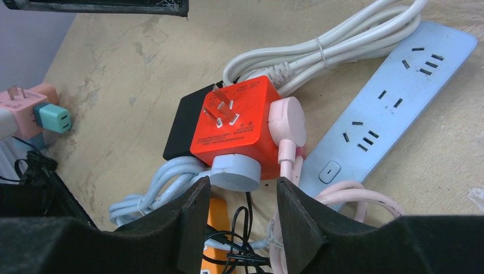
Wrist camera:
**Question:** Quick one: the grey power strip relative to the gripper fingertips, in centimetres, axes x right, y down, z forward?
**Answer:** 12.6, -7.7, 3.2

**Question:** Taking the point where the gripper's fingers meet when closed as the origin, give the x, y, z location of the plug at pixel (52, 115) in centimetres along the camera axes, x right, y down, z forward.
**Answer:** -31.9, -6.8, 25.7

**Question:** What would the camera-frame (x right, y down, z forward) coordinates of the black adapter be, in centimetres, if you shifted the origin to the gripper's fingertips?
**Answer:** -5.6, -2.5, 6.3

